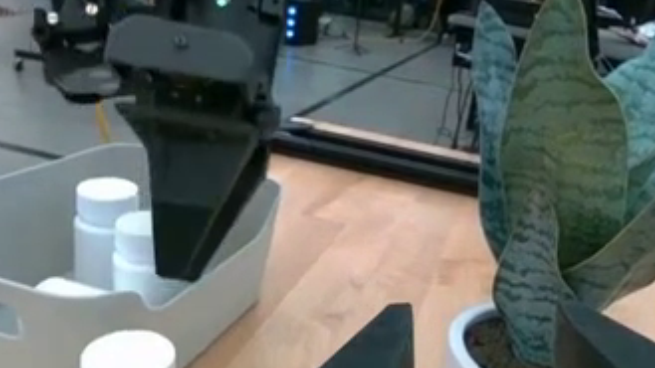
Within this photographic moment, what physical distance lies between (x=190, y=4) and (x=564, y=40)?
0.20m

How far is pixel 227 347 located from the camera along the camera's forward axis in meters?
0.40

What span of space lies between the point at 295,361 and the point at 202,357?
5.5 cm

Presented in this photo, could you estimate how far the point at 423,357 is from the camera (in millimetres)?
409

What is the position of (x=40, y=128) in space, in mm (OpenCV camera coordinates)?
(-1356, -263, 3325)

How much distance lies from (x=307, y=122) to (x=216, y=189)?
21.27 inches

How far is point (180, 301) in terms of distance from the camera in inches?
13.56

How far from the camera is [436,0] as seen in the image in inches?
202.70

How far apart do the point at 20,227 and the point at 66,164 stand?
4.9 centimetres

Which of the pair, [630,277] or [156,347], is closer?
[630,277]

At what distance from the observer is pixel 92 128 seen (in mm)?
3437

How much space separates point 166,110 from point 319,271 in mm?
251

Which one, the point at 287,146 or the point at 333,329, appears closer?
the point at 333,329

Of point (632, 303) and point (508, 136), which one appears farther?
point (632, 303)

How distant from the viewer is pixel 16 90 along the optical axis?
384.1cm

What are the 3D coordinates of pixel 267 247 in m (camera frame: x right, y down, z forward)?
(-0.038, 0.043, 0.441)

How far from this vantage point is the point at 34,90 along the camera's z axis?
3.89m

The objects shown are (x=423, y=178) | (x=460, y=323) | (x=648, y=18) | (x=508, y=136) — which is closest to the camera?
(x=508, y=136)

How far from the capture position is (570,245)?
243mm

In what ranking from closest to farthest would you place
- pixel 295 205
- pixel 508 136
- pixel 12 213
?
1. pixel 508 136
2. pixel 12 213
3. pixel 295 205

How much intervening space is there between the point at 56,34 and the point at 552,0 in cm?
23.1

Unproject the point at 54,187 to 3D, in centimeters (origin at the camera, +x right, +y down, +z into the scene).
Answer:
(-17.0, 0.3, 43.6)

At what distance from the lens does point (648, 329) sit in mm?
469
